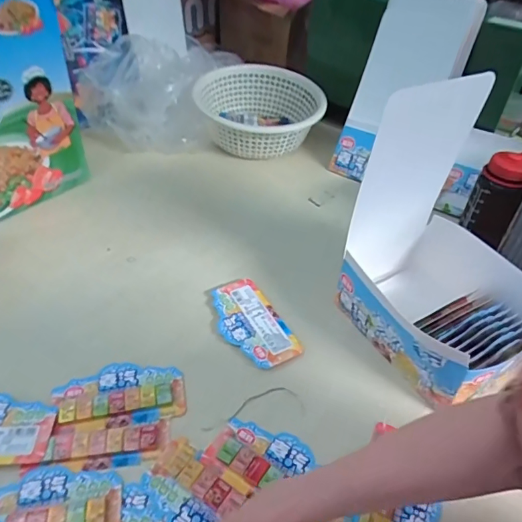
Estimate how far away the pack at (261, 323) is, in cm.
59.4
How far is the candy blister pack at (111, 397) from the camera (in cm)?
51.6
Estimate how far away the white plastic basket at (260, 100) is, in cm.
94.2
